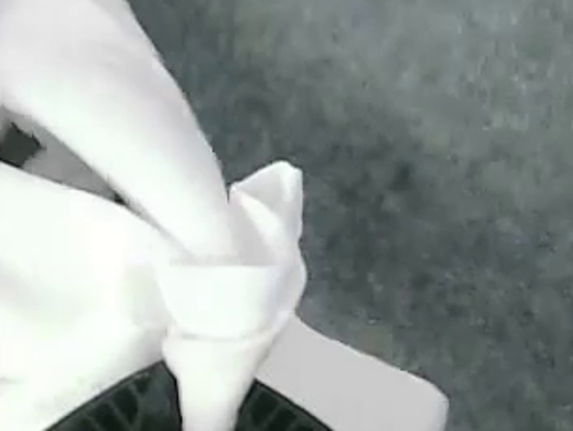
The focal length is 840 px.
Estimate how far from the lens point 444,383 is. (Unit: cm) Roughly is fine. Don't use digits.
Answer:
thirty-two centimetres
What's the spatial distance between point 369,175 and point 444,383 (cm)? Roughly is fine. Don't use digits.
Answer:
eight centimetres
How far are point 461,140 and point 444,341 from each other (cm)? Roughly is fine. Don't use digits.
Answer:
eight centimetres
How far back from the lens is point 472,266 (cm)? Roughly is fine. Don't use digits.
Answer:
thirty-three centimetres
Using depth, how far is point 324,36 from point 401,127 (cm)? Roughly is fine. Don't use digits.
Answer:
five centimetres
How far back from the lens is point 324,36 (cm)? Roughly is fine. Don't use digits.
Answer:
thirty-two centimetres
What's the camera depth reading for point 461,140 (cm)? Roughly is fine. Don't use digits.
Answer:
thirty-three centimetres
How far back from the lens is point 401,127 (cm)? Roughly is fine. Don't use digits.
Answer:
thirty-three centimetres
